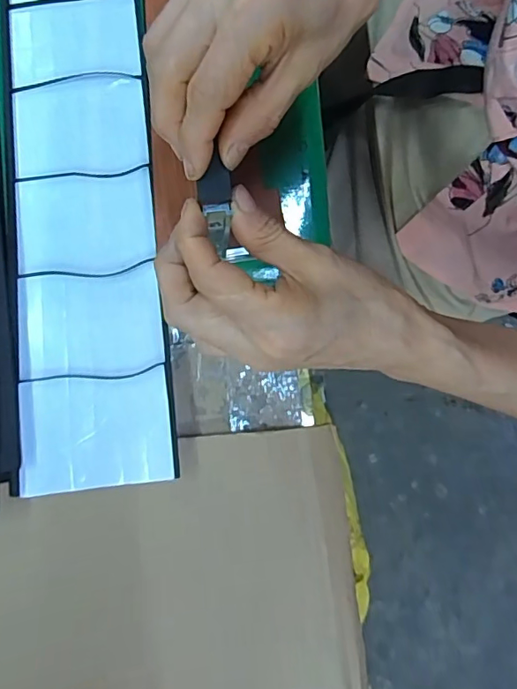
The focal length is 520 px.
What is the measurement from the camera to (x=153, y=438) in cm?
31.5

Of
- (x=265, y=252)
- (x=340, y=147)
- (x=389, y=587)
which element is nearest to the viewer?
(x=265, y=252)

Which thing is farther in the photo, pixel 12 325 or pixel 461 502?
pixel 461 502

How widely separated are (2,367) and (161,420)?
10.0 cm

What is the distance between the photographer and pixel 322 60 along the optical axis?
198 millimetres

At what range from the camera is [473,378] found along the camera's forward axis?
25.7cm

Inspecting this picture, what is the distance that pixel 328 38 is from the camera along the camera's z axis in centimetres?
19.2

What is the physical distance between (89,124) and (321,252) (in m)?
0.20

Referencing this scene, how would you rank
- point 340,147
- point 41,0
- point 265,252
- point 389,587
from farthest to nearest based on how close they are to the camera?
point 389,587, point 340,147, point 41,0, point 265,252

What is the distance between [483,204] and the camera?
0.37m

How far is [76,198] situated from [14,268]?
0.195ft

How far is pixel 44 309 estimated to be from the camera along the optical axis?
0.32 m

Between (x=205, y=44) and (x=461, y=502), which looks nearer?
(x=205, y=44)

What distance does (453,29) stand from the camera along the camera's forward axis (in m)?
0.35

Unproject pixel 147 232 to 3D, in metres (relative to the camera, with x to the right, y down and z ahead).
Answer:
(-0.072, -0.074, 0.320)

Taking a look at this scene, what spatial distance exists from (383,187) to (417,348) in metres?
0.27

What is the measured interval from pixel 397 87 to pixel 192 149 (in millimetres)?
270

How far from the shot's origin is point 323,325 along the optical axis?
0.22m

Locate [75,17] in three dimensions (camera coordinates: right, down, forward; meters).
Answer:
(-0.129, -0.230, 0.315)

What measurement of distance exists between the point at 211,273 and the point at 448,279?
304 millimetres

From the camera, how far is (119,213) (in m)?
0.32

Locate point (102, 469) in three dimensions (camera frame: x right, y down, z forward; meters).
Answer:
(-0.092, 0.068, 0.316)

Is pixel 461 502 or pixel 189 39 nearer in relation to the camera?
pixel 189 39
